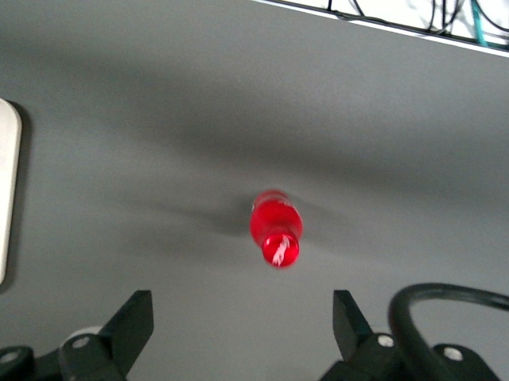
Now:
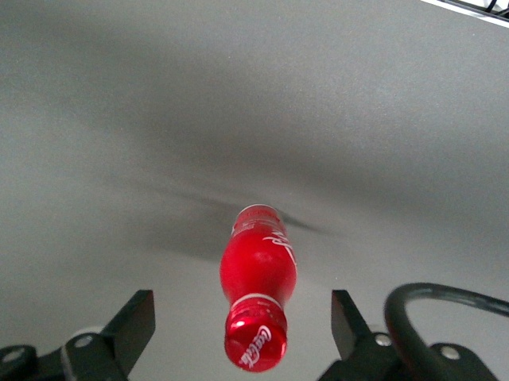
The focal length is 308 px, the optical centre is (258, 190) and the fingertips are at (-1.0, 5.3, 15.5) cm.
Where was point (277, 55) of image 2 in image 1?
[276, 76]
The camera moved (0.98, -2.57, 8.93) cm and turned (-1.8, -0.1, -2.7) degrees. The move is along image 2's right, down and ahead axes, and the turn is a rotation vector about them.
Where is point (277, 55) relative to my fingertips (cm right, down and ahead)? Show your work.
Match in image 1: (276, 76)
Lens distortion: small, but there's too little parallax to triangulate reliably
Depth by eye ≈ 28.2 cm
Right of the camera ≈ 1.8 cm
Down from the camera ≈ -12.5 cm
From the fingertips = (right, down, depth) - fingertips = (1.8, -12.5, 28.2) - (-1.0, 5.3, 15.5) = (2.8, -17.8, 12.7) cm
Would closing now pinch that exact spot? no
